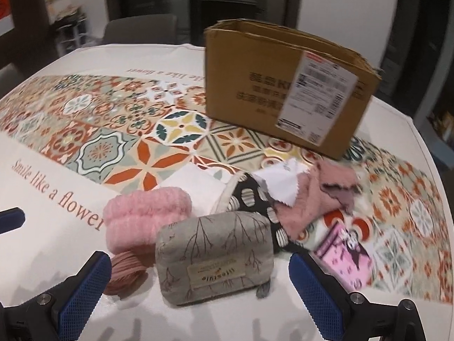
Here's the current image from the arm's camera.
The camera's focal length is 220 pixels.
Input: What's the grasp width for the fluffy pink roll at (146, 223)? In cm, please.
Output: 5.4 cm
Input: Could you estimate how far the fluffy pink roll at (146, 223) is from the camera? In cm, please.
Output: 18.0 cm
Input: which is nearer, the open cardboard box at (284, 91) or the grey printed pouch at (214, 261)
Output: the grey printed pouch
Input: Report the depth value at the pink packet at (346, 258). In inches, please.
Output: 6.6 in
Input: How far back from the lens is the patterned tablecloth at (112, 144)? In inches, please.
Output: 12.2 in
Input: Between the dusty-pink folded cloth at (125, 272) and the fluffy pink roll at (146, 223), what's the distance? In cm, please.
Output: 4.7 cm
